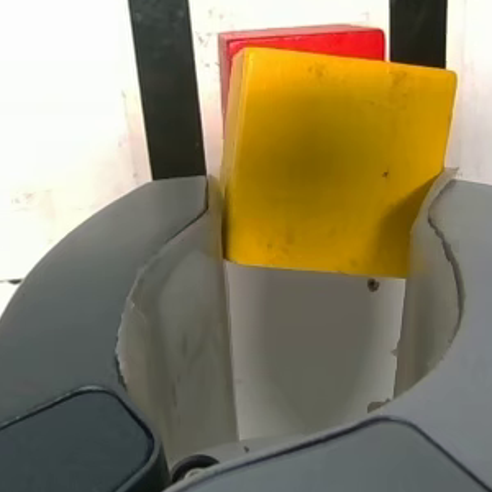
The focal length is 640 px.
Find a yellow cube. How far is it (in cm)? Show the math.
Pixel: (333, 141)
Opposite edges: (321, 269), (346, 58)
Span in the image = √((346 − 321)² + (269 − 58)²) = 212 px
True span ≈ 3.9 cm
Distance = focal length × true span / span in the image = 640 × 3.9 / 212 = 11.8 cm
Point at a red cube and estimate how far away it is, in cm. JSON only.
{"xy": [333, 40], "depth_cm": 16.1}
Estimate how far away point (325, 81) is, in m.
0.114
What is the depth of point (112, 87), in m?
0.199
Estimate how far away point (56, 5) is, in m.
0.190
